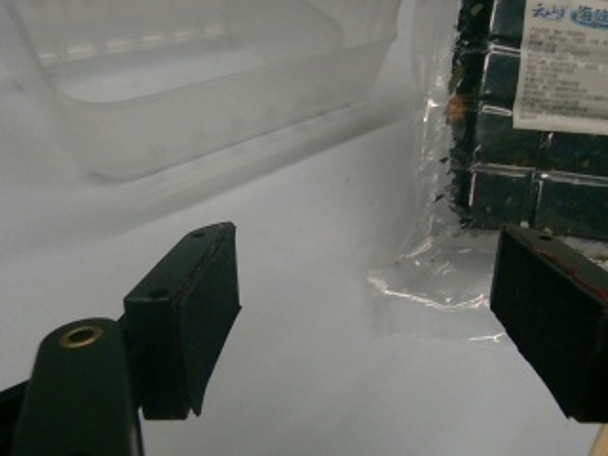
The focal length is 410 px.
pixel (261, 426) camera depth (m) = 0.15
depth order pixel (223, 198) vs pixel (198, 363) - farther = pixel (223, 198)
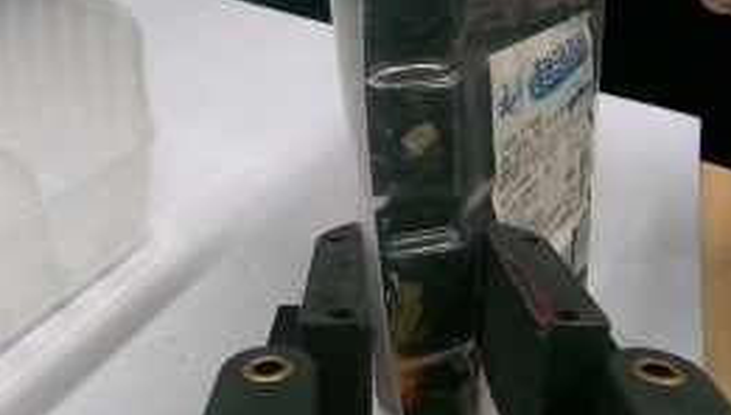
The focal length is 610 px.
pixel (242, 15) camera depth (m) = 0.52
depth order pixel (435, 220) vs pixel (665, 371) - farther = pixel (435, 220)
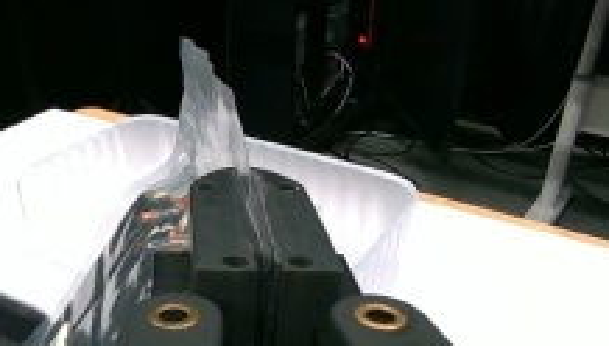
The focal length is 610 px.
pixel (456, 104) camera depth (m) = 1.77
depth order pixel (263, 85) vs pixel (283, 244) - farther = pixel (263, 85)
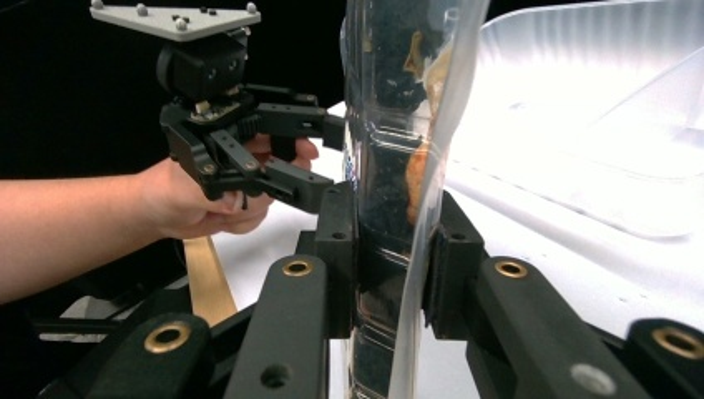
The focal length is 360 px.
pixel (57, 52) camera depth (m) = 0.92
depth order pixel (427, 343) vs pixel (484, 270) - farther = pixel (427, 343)
